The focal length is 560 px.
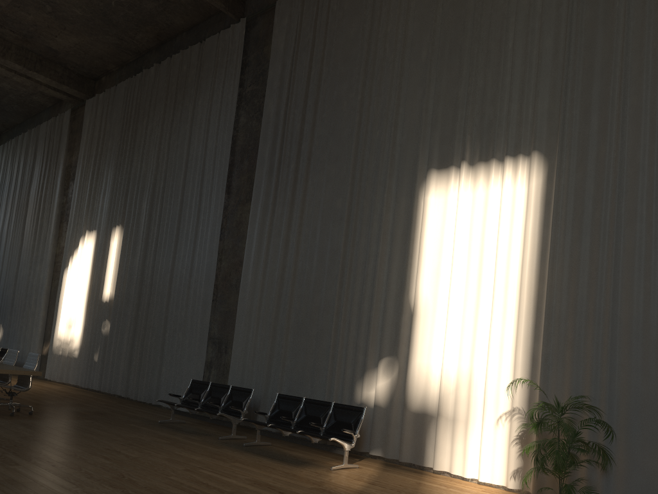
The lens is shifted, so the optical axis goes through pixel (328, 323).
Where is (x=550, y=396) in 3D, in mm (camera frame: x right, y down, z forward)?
(2722, 898, 6944)

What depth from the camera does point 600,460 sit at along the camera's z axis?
21.2 ft

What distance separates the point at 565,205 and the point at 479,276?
1.41 meters

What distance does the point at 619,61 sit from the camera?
22.6 ft

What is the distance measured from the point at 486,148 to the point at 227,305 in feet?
19.9

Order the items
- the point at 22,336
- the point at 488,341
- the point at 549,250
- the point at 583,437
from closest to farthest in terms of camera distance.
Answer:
the point at 583,437 → the point at 549,250 → the point at 488,341 → the point at 22,336

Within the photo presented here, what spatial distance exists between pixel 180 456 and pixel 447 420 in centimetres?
361

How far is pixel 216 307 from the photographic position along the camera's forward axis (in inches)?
470

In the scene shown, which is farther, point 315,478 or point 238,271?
point 238,271

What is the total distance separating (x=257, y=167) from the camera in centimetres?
1135

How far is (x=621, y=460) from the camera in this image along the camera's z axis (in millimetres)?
6319

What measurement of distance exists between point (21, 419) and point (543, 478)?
7697 mm

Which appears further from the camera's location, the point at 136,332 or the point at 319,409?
the point at 136,332

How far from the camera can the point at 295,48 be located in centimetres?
1105

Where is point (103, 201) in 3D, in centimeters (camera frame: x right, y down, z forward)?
(-630, -339, 1575)

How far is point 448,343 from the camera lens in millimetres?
7884

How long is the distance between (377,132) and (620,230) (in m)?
4.32

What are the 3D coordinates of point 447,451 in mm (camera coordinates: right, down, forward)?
(1635, 1760, 7786)

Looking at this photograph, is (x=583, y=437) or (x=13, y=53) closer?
(x=583, y=437)

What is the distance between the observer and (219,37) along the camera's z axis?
42.3ft

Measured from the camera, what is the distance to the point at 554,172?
7.27 meters

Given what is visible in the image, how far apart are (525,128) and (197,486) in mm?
6128

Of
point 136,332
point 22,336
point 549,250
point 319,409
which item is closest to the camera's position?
point 549,250
